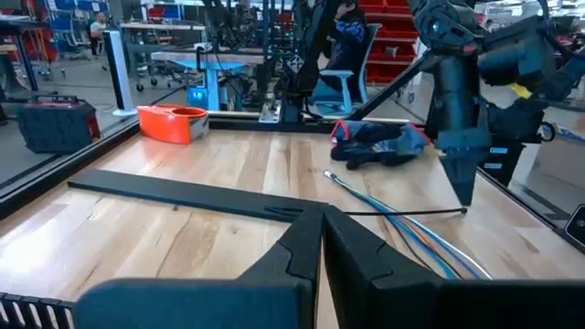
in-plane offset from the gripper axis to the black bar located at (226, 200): 11 centimeters to the left, 14 centimeters down
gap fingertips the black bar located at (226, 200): 34 centimeters
